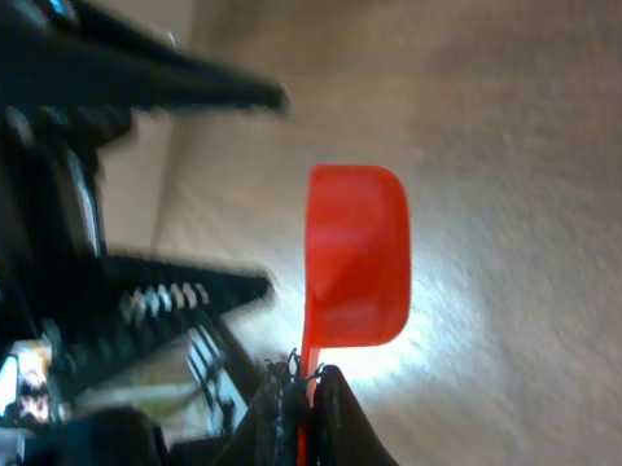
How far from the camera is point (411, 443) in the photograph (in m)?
0.230

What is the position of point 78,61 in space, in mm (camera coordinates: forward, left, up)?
(89, 50, 37)

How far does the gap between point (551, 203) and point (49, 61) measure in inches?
7.24

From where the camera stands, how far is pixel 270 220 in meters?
0.396

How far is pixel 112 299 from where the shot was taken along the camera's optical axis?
0.510 feet

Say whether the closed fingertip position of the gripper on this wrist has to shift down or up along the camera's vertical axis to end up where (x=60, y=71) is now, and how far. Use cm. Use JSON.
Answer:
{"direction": "up", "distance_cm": 6.9}

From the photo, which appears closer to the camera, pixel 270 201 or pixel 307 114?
pixel 307 114

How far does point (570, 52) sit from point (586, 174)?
5.4cm

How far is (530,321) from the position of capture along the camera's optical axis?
0.596 feet

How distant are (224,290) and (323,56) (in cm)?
25.2

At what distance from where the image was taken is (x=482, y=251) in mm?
205

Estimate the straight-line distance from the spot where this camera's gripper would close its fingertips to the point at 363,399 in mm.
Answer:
188

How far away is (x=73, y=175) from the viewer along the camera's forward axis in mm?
155

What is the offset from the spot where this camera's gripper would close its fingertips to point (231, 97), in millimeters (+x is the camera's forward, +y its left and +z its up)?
(14, 21, 70)

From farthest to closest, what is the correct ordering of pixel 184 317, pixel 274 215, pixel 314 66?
pixel 274 215 → pixel 314 66 → pixel 184 317

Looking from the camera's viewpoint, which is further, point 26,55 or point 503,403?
point 503,403

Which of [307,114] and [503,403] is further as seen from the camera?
[307,114]

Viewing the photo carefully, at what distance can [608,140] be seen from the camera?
0.163 meters

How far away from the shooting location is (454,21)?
0.233m

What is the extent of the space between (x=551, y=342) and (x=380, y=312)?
11.7 cm

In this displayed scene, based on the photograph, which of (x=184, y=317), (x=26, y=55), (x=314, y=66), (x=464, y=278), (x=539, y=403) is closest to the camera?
(x=26, y=55)

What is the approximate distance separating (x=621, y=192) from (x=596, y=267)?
3.0 centimetres

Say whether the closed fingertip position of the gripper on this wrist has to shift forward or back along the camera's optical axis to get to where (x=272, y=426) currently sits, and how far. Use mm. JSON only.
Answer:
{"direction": "back", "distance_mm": 29}

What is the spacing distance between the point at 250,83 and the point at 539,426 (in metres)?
0.176

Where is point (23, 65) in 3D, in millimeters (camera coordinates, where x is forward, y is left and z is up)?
(85, 58, 34)

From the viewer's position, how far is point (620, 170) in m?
0.158

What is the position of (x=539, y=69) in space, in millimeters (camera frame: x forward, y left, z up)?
(189, -104, 74)
